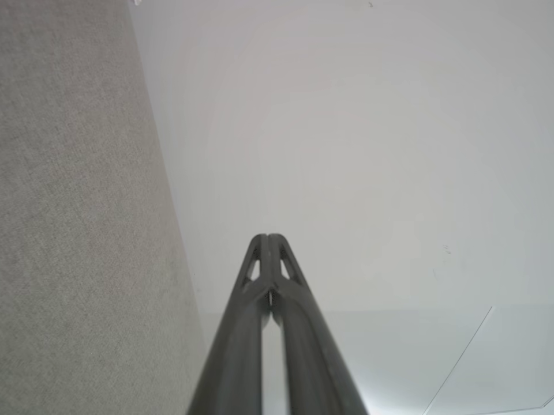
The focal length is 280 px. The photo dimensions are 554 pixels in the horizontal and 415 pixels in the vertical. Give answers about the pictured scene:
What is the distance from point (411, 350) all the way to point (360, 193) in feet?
2.166

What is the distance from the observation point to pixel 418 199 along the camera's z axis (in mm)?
652

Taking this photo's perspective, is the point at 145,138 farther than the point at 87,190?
Yes

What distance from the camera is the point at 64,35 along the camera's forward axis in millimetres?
190

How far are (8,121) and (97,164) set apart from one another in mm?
81

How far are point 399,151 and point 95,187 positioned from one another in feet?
1.820

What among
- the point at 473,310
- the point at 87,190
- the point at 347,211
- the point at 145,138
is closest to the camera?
the point at 87,190

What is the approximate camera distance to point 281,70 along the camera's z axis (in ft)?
1.632

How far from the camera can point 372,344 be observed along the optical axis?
96.5cm

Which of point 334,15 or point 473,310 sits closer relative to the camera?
point 334,15

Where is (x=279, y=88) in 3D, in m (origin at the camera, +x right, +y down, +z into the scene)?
(0.004, -0.220, 0.515)

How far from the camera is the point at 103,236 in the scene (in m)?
0.235

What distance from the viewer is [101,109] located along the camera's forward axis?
0.774 ft

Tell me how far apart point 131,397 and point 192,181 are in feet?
1.376

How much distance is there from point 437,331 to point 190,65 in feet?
3.389

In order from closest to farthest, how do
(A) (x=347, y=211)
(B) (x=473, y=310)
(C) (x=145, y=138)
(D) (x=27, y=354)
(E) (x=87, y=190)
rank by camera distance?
(D) (x=27, y=354)
(E) (x=87, y=190)
(C) (x=145, y=138)
(A) (x=347, y=211)
(B) (x=473, y=310)

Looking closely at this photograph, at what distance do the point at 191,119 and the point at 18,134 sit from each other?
0.404m

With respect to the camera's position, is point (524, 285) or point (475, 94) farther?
point (524, 285)

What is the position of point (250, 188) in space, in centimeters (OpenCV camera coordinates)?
(-6.1, -4.3, 63.6)

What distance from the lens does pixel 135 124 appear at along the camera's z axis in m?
0.303

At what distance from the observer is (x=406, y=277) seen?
0.792 metres

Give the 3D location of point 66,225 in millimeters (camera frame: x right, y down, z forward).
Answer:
(-148, 13, 192)

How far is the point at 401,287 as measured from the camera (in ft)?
2.677
